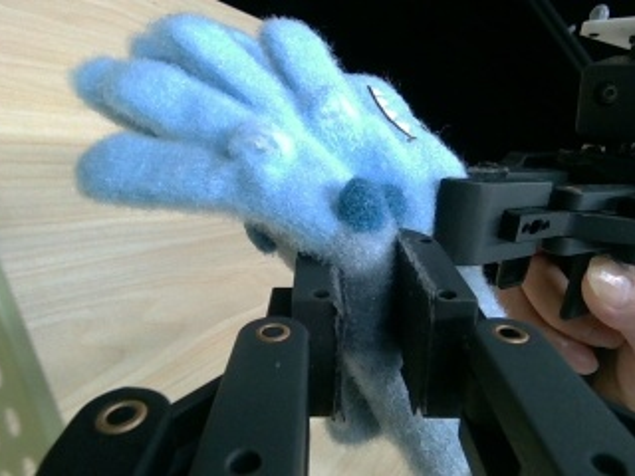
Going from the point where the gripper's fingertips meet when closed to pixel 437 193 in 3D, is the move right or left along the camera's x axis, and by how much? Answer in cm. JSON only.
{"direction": "right", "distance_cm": 2.1}

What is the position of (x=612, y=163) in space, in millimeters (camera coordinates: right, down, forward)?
(117, -30, 167)

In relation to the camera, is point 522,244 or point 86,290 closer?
point 522,244

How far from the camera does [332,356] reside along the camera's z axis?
0.234 feet

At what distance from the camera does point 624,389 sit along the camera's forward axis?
0.182m

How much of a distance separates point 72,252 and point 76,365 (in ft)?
0.207

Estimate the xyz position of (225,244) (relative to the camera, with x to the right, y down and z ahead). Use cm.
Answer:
(-7.0, 0.5, 32.9)

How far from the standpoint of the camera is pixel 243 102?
0.092m

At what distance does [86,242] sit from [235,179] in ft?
0.662

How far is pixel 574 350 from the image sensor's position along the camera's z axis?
180mm

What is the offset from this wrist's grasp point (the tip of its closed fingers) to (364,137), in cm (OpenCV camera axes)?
(-0.2, -3.0, -1.6)

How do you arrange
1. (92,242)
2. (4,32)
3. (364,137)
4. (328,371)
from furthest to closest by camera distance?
(4,32)
(92,242)
(364,137)
(328,371)

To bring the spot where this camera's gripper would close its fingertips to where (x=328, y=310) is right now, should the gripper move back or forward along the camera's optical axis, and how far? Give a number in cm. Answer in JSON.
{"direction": "back", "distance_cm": 4.3}

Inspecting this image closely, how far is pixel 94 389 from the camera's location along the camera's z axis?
0.212 metres

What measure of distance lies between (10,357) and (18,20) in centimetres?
27.3

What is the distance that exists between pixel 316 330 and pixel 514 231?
0.257 ft

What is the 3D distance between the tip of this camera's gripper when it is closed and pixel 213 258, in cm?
21.8

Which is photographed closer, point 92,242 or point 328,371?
point 328,371

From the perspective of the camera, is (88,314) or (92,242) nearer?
(88,314)

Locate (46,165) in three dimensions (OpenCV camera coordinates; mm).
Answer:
(-158, -43, 254)

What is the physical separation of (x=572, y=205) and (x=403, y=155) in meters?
0.060

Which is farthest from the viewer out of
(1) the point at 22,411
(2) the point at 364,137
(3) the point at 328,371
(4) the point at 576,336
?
(4) the point at 576,336

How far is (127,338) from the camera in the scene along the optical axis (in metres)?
0.238

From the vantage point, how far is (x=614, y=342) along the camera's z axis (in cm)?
17.3

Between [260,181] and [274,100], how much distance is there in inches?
0.83

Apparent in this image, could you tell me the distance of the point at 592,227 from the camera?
0.124 meters

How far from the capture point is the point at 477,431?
0.203 ft
